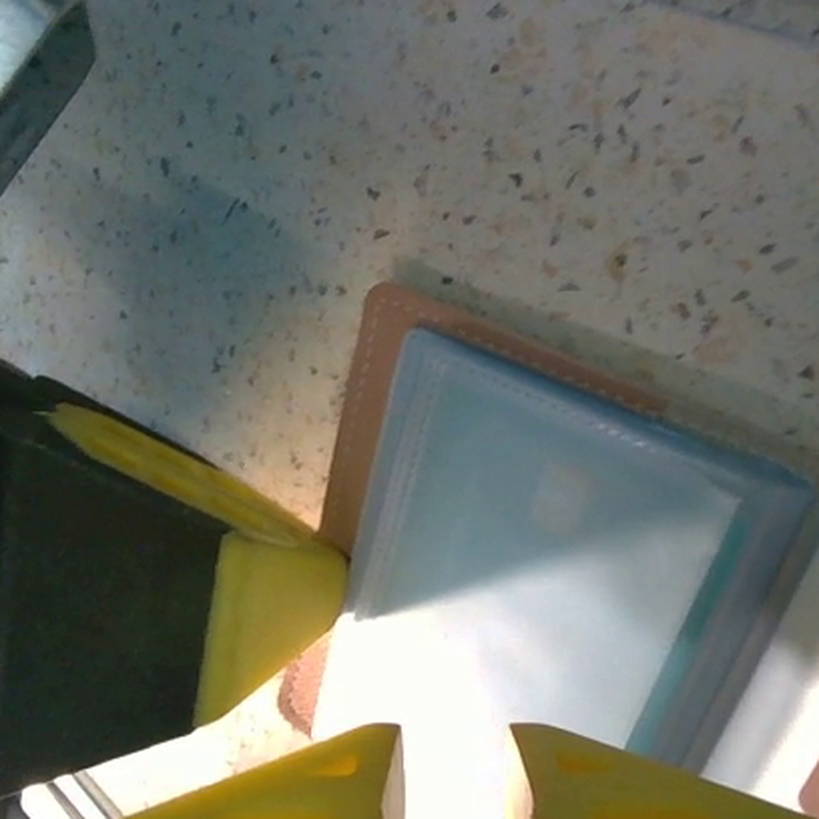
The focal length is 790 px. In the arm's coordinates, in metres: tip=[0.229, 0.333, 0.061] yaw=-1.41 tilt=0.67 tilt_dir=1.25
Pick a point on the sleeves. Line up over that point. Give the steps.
Sleeves: at (563, 565)
Where the gripper would land: (585, 663)
Offset right in the image ≈ -0.004 m
Offset up in the image ≈ 0.015 m
Image right, in the arm's axes = (cos(yaw), sin(yaw)) = (cos(-1.41), sin(-1.41)) = (0.160, -0.987)
Image up, in the arm's axes = (-sin(yaw), cos(yaw)) = (0.987, 0.160)
Move = offset right × image right + offset up × image up = -0.004 × (0.160, -0.987) + 0.015 × (0.987, 0.160) = (0.014, 0.006) m
New position = tip + move = (0.229, 0.333) + (0.014, 0.006) = (0.243, 0.339) m
Length of the move = √(0.014² + 0.006²) = 0.015 m
Already lined up (within 0.02 m)? 0.015 < 0.02, so yes
